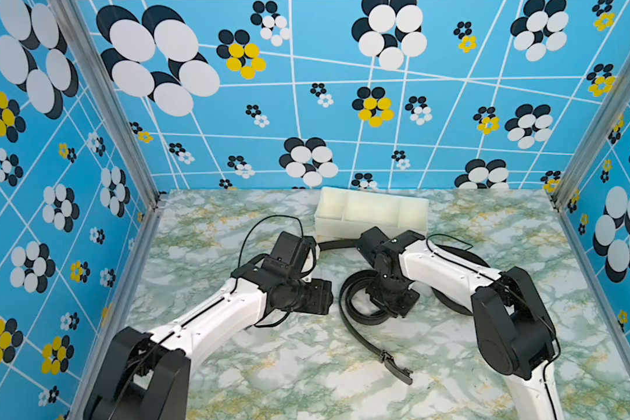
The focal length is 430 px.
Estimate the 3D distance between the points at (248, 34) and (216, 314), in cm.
64.3
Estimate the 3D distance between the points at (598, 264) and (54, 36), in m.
1.35
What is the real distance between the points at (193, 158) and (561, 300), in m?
1.00
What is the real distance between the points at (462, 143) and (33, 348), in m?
1.07
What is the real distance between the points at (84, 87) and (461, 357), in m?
1.02
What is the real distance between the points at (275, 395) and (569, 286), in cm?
74.1
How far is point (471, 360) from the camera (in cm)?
92.6
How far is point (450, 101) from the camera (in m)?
1.04
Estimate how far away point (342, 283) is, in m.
1.02
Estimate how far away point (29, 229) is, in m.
0.78
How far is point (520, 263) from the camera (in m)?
1.08
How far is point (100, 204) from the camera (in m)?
1.03
